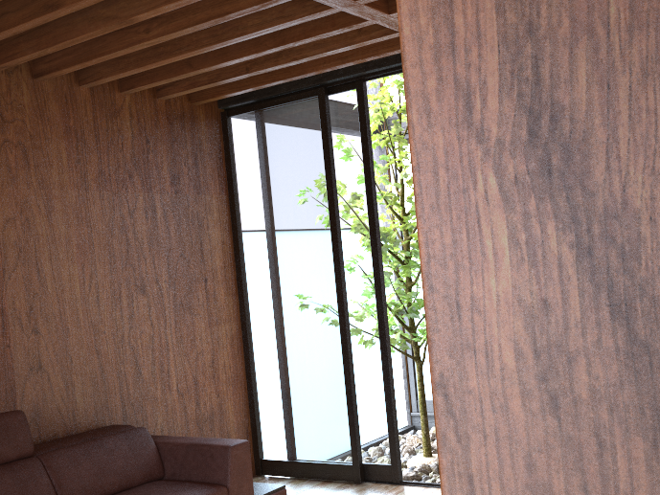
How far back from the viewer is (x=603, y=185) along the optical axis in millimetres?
270

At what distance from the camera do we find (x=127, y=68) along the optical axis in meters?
4.16

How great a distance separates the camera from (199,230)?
5.01 meters

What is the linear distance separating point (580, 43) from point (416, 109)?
6 cm

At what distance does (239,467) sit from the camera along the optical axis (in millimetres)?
3896

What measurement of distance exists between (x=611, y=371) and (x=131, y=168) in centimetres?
451

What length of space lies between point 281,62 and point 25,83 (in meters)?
1.25

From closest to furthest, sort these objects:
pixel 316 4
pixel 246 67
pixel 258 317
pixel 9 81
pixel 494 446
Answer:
pixel 494 446 → pixel 316 4 → pixel 9 81 → pixel 246 67 → pixel 258 317

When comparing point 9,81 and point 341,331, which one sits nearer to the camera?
point 9,81

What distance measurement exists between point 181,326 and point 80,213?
912 mm

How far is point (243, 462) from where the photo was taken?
3922 mm

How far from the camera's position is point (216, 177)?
5.18 m

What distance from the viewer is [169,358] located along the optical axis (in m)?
4.69

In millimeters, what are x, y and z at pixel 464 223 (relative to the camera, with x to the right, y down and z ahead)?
(46, -8, 295)

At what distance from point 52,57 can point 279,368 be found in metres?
2.20

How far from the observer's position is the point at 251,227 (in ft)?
17.0

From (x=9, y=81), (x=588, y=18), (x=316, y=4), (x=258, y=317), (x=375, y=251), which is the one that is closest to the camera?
(x=588, y=18)

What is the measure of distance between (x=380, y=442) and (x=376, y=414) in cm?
17

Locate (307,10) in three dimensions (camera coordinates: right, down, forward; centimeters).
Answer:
(-10, -98, 358)

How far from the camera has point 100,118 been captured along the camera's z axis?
175 inches

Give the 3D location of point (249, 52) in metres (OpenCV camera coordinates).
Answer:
(-0.39, -0.93, 4.10)

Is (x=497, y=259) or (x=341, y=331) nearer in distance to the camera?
(x=497, y=259)

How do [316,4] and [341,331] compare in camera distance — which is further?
[341,331]
